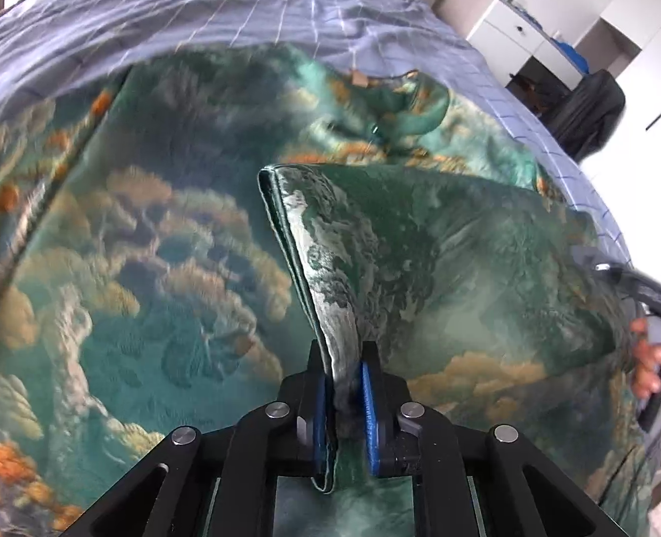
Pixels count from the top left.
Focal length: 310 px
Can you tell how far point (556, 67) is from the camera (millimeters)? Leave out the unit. 1140
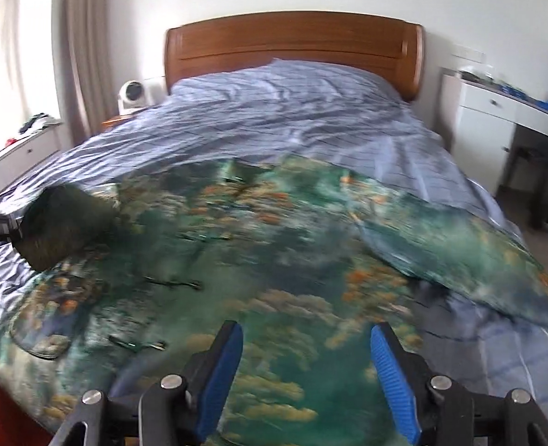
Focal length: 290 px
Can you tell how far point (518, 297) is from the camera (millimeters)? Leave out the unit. 246
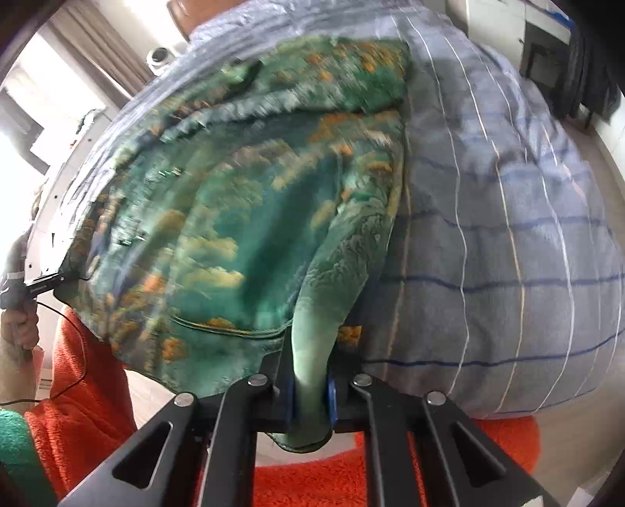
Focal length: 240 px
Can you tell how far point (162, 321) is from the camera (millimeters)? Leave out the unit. 141
